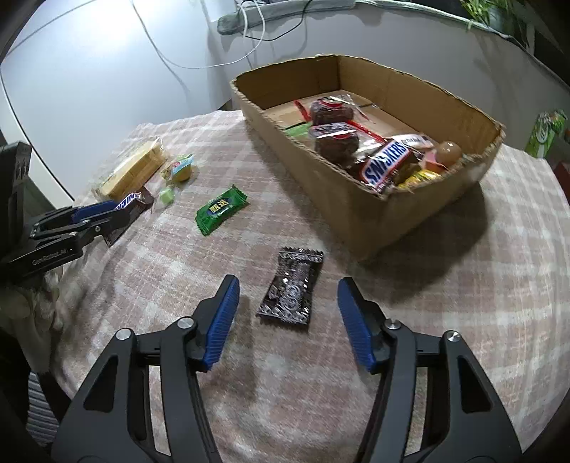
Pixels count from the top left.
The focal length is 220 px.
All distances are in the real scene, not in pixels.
Checking: how far is pixel <275, 396> from pixel <260, 395>?
around 0.8 cm
Looking at this photo, what's the depth of the dark packet at <292, 285>?
around 11.9 cm
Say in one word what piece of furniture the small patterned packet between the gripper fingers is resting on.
Table
distance from camera to pixel <233, 167>?
around 20.7 cm
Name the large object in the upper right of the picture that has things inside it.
An open cardboard box
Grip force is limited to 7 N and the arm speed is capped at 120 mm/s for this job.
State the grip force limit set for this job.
7 N
How long would a straight line from the dark packet at <292, 285> to the chocolate bar at <387, 161> be?
around 10.5 cm
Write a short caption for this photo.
A robot gripper reaches toward a small patterned packet on a table beside a cardboard box of wrapped snacks.
